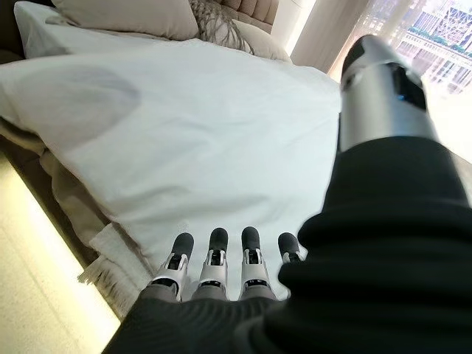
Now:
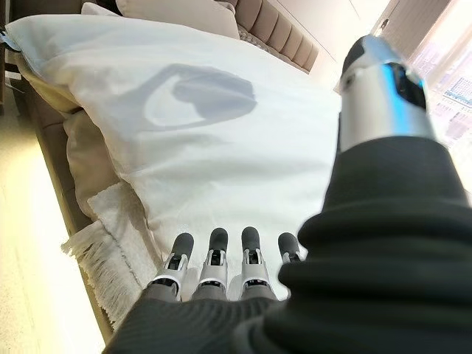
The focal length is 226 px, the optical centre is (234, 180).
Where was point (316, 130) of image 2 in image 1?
[260, 161]
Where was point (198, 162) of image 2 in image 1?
[171, 209]
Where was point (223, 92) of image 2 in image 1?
[181, 135]
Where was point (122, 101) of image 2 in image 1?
[97, 163]
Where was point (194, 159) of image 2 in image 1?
[167, 207]
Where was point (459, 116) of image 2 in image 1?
[421, 53]
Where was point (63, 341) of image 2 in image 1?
[96, 338]
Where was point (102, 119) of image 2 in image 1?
[83, 178]
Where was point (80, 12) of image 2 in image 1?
[14, 15]
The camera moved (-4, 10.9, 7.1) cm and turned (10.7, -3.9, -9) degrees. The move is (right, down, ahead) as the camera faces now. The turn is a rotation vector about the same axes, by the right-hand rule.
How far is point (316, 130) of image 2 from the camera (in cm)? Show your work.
Match in image 1: (260, 161)
Lens distortion: small
Corrected for the turn = (260, 161) rotated by (-10.7, 3.9, 9) degrees = (275, 209)
Shift in y = 209 - 130 = 79 px
Pixels from centre = 209 - 180 = 29 px
Depth = (focal length × move down - pixels from centre × move ahead) / shift = (226 × 10.9 - 29 × 7.1) / 79 = (2463.4 - 205.9) / 79 = 2257.5 / 79 = 28.6 cm
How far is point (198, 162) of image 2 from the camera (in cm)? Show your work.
Match in image 1: (171, 209)
Lens distortion: small
Corrected for the turn = (171, 209) rotated by (-10.7, 3.9, 9) degrees = (178, 243)
Shift in y = 243 - 162 = 81 px
Pixels from centre = 243 - 180 = 63 px
Depth = (focal length × move down - pixels from centre × move ahead) / shift = (226 × 10.9 - 63 × 7.1) / 81 = (2463.4 - 447.3) / 81 = 2016.1 / 81 = 24.9 cm
